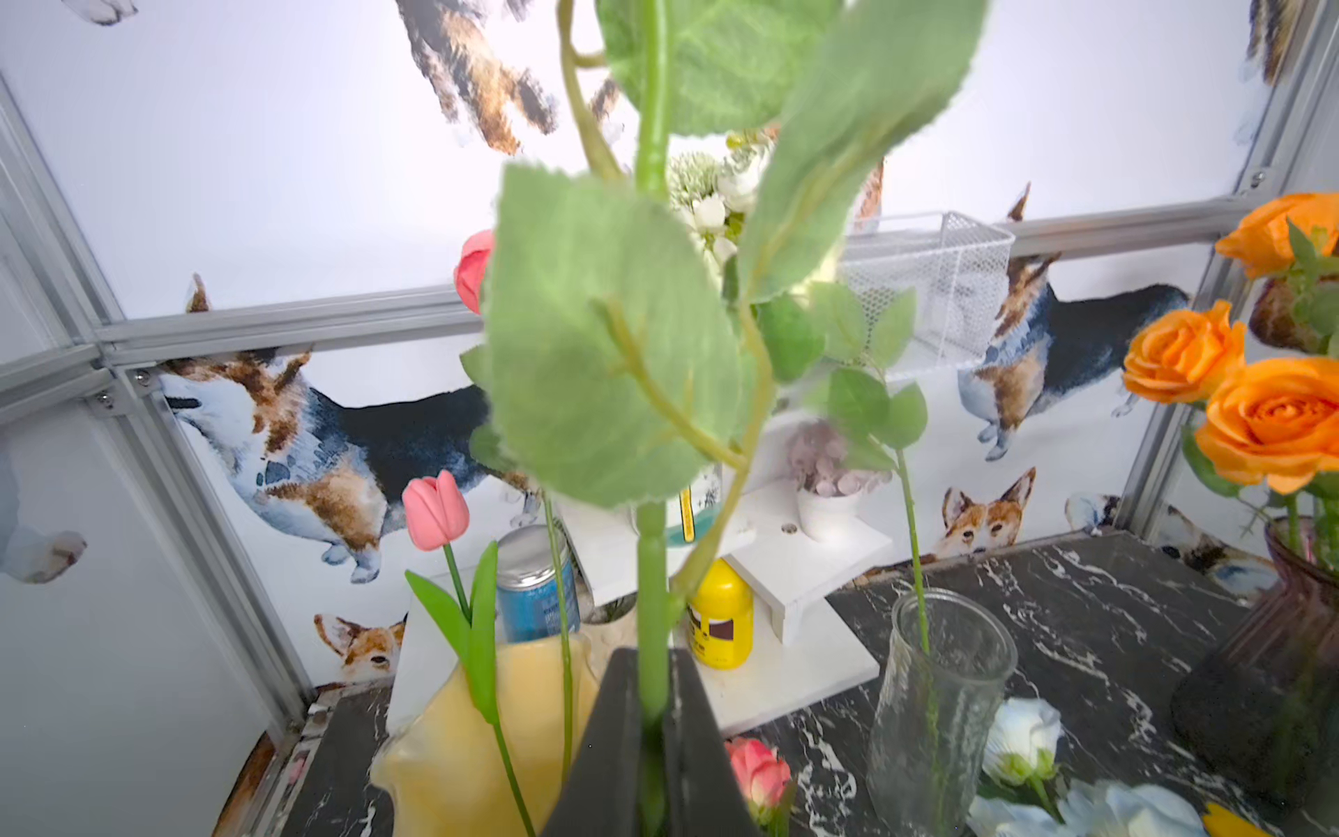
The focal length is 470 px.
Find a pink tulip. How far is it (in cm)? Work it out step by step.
Position in the image: (434, 508)
Endpoints: (424, 477), (446, 544)
Size in pixels = √((446 - 424)² + (544 - 477)²) = 71 px
Actual size ≈ 4.2 cm
Depth = focal length · actual size / size in pixels = 470 · 4.2 / 71 = 27.8 cm
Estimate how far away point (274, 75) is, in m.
0.37
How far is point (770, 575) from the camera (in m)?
0.45
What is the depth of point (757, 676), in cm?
52.1
